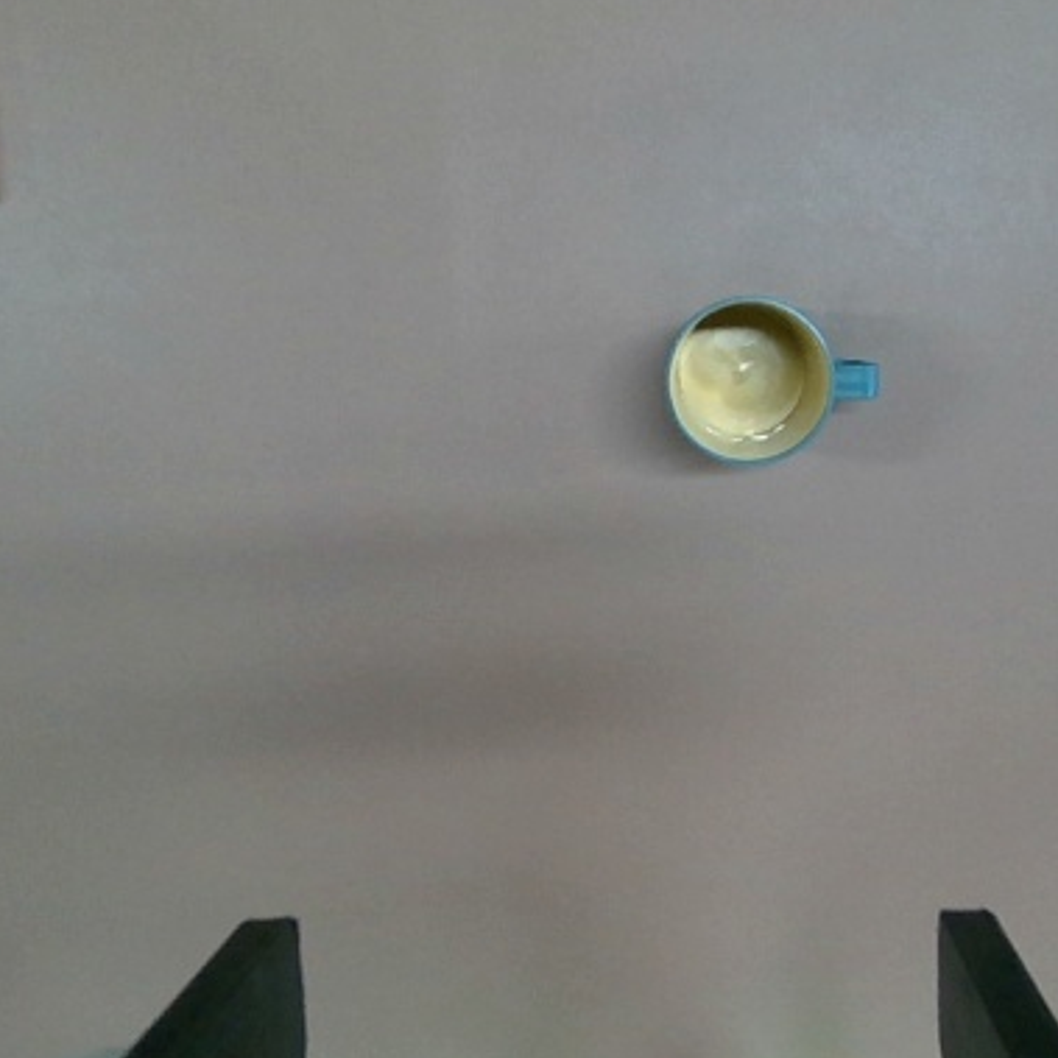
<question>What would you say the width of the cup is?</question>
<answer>about 94 mm</answer>
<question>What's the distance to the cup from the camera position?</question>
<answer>about 614 mm</answer>
